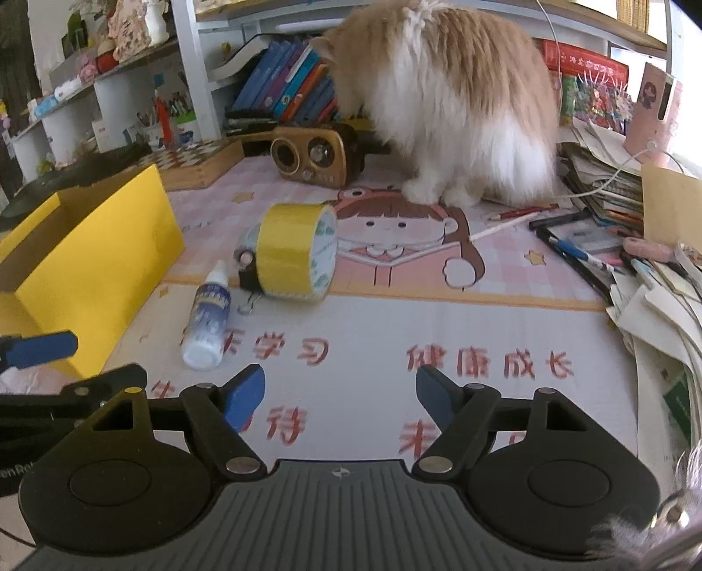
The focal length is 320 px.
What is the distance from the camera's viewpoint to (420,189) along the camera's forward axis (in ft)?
1.279

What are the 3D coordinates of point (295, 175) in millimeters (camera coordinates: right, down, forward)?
(-65, -175, 469)

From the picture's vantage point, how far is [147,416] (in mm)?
67

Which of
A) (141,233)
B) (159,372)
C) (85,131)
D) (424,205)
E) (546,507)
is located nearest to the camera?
(546,507)

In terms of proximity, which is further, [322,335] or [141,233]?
[141,233]

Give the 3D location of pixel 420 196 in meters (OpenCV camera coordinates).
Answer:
(0.104, -0.120, 0.392)

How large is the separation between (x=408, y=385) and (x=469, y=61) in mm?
304

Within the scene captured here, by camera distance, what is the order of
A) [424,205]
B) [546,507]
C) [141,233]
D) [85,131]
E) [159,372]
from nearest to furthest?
[546,507] → [159,372] → [141,233] → [424,205] → [85,131]

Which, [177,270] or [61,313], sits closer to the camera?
[61,313]

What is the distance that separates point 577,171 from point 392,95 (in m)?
0.281

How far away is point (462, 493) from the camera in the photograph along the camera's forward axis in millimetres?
48

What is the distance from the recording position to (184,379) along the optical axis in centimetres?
23.7

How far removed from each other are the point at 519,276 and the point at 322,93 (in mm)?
522

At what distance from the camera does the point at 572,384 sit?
0.639 ft

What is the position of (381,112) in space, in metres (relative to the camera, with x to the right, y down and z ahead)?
(0.050, -0.208, 0.338)

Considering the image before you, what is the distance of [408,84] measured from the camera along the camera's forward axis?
0.950 ft

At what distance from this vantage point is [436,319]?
259mm

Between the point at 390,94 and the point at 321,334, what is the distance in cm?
26.3

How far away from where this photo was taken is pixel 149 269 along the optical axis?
12.41 inches

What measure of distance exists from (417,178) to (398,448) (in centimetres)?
32.6

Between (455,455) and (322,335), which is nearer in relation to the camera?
(455,455)

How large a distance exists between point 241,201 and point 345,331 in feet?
0.964

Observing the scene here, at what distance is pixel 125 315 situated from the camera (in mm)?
281
